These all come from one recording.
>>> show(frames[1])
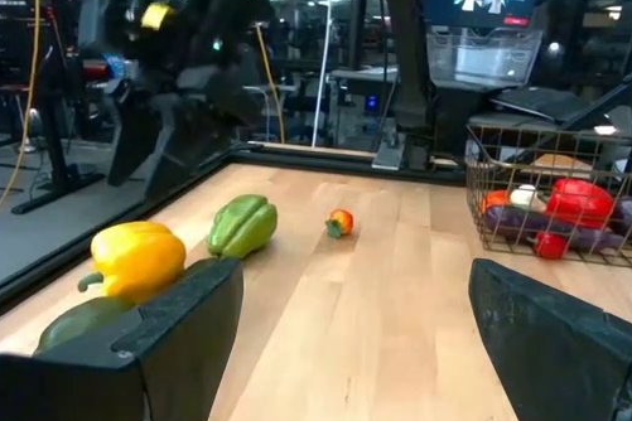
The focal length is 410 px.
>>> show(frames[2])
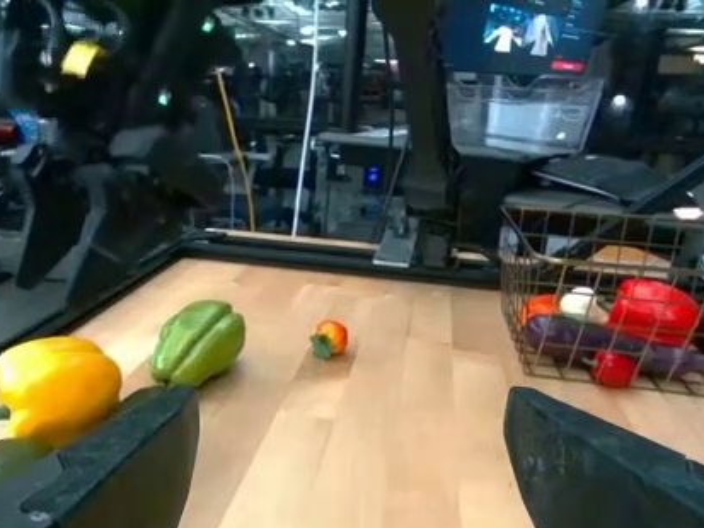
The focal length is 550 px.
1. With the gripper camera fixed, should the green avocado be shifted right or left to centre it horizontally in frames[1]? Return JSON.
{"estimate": "right"}
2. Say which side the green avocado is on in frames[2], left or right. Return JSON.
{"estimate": "left"}
